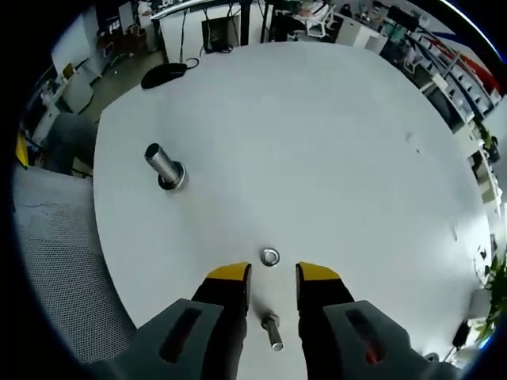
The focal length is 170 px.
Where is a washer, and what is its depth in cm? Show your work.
Position in the image: (270, 256)
Endpoints: (260, 257), (280, 257)
Size in pixels = 280 - 260 = 20 px
True size ≈ 2.0 cm
Distance from the camera = focal length · true size / size in pixels = 170 · 2.0 / 20 = 17.0 cm
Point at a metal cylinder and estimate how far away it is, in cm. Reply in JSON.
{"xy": [165, 167], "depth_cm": 14.1}
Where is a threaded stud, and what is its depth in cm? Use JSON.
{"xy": [272, 330], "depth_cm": 11.0}
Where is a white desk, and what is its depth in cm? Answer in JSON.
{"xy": [333, 142], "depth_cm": 22.4}
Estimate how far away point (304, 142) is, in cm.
21.8
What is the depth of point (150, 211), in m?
0.167
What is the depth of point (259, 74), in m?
0.273
